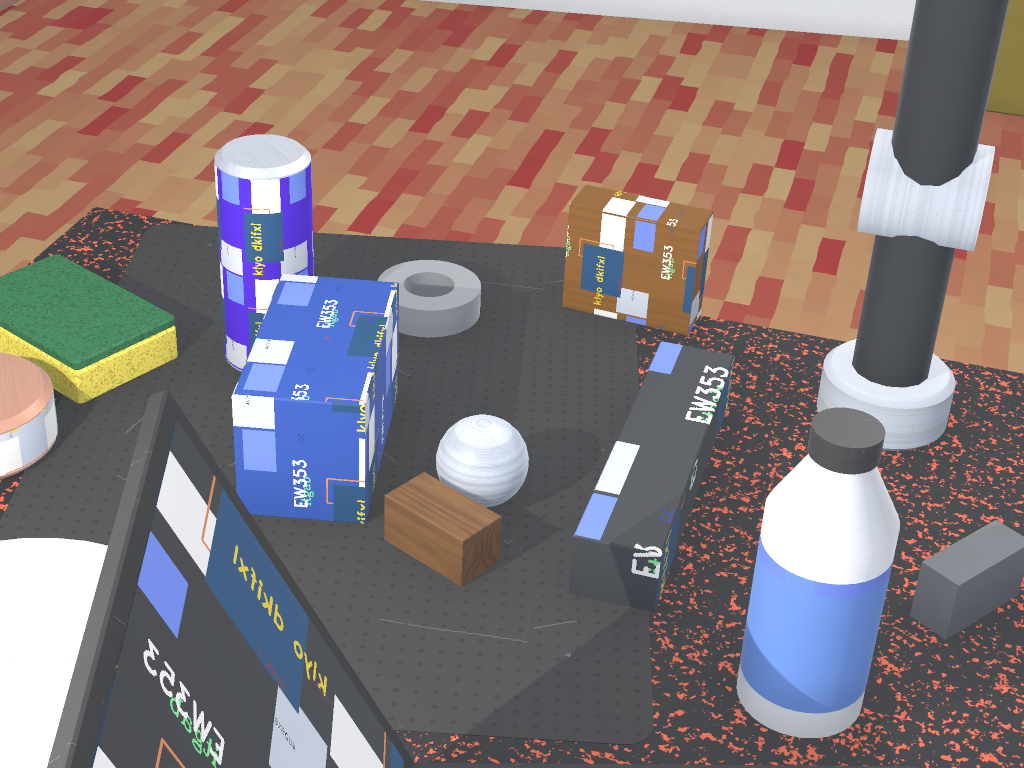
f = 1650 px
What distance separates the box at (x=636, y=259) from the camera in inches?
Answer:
39.8
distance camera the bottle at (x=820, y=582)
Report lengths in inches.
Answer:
27.0
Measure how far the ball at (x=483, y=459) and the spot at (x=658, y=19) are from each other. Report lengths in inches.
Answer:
120.2
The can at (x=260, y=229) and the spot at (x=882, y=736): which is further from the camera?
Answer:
can at (x=260, y=229)
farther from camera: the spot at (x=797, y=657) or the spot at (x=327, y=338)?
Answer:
spot at (x=327, y=338)
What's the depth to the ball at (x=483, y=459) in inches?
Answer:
32.9
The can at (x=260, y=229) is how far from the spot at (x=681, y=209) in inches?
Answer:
10.4
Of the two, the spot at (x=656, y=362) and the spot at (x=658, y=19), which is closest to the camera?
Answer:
spot at (x=656, y=362)
